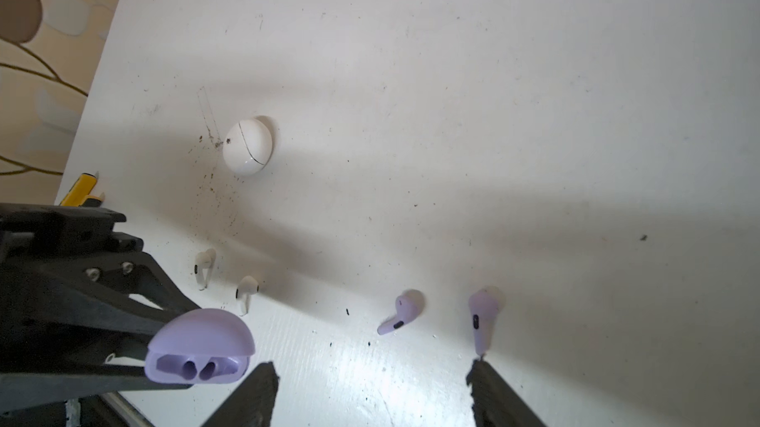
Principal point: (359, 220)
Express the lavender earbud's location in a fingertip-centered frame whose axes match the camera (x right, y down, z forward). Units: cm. (6.8, 0.6, 7.4)
